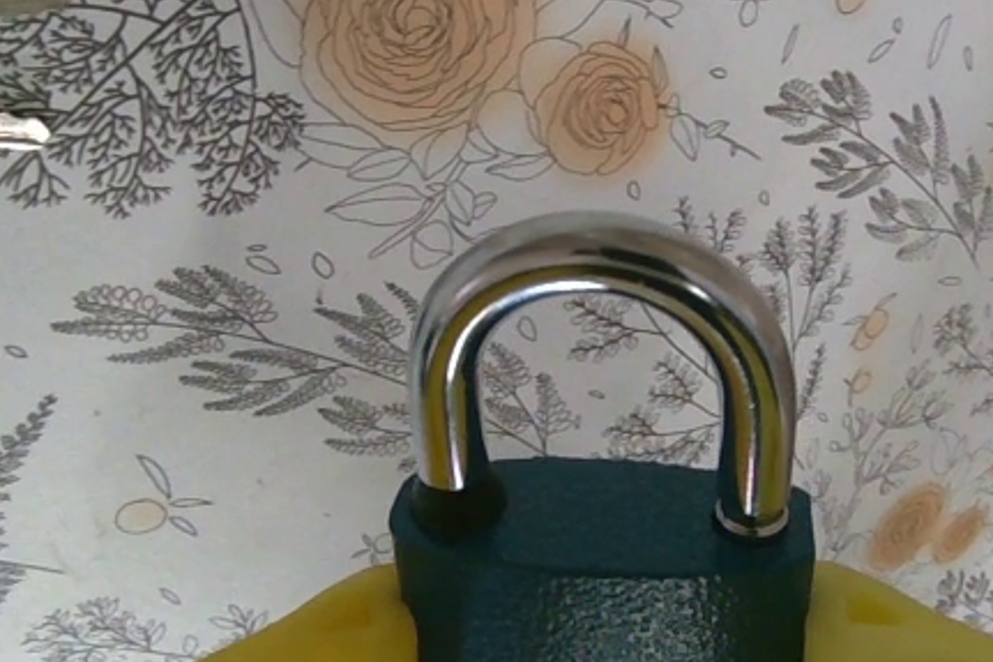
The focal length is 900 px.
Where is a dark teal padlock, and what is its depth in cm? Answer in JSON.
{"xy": [607, 605], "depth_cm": 7.8}
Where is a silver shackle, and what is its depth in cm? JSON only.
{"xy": [572, 252], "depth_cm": 7.1}
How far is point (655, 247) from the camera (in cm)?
7.2
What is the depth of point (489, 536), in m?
0.08
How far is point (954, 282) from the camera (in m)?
0.27
